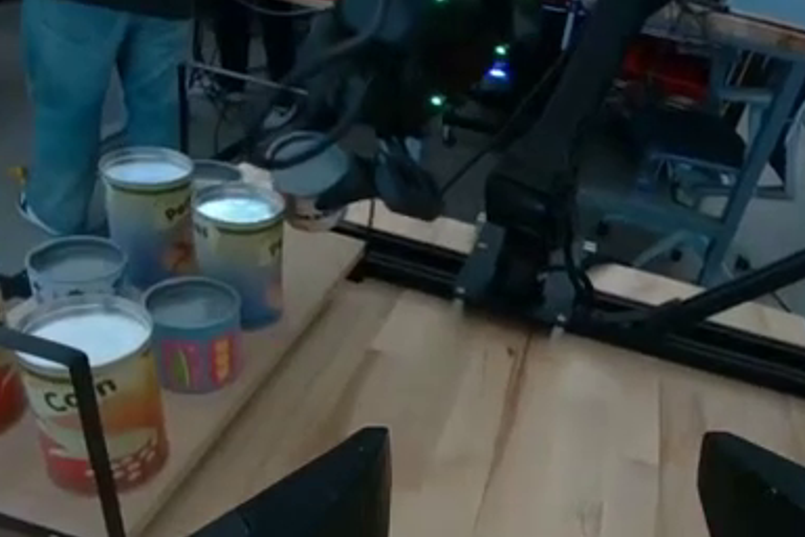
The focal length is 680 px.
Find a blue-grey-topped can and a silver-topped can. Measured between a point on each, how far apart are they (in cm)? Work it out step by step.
Blue-grey-topped can: pixel (76, 263), depth ≈ 49.2 cm
Silver-topped can: pixel (237, 208), depth ≈ 50.9 cm
Difference in the image plane ≈ 12.0 cm
Depth difference = 50.9 − 49.2 = 1.7 cm
Straight-line distance = √(difference in the image plane² + depth difference²) = √(12.0² + 1.7²) = 12.1 cm
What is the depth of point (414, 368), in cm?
63.2
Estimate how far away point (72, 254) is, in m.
0.50
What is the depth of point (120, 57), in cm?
198.3
